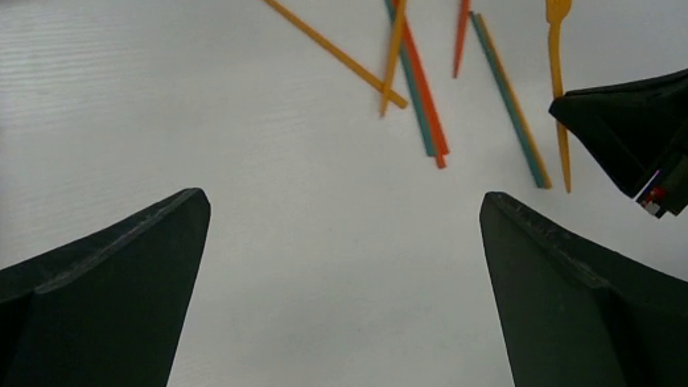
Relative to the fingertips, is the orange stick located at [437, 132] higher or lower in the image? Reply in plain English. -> The orange stick located at [437, 132] is higher in the image.
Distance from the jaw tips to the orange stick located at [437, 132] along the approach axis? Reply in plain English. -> Looking down the gripper's axis, the fingertips are behind the orange stick located at [437, 132] by 219 mm.
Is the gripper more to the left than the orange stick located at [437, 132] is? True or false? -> True.
